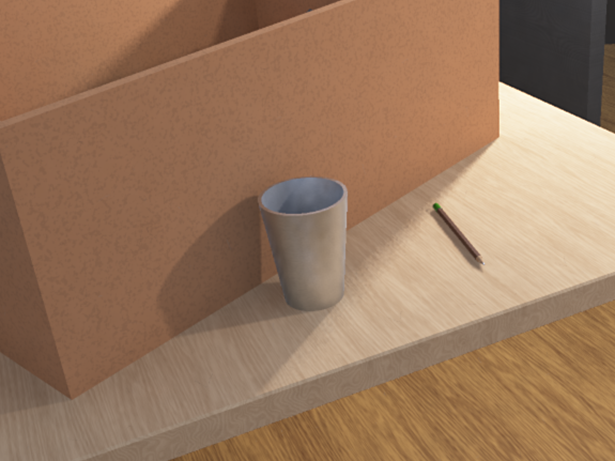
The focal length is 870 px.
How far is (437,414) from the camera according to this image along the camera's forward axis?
1.826 metres

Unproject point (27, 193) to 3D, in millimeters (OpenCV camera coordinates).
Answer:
(-190, -25, 599)

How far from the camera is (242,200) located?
29.55 inches

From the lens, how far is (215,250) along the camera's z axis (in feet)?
2.437

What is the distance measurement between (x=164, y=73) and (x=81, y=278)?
16.4cm

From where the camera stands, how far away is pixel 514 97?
1151 millimetres

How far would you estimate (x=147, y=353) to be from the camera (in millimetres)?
716

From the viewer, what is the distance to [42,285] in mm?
627

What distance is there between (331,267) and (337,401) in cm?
122.2

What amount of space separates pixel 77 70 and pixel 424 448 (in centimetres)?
106.4

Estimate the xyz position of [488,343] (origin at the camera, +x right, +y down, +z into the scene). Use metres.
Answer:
(0.150, 0.094, 0.722)

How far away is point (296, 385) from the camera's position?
2.167 ft

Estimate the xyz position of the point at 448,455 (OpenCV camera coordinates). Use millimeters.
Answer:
(278, 443, 1717)

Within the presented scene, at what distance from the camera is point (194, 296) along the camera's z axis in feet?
2.422

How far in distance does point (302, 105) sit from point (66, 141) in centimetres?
23.5

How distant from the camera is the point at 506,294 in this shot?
2.414ft

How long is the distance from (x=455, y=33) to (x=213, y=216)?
0.359 m

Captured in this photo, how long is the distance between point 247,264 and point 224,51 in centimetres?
19.1
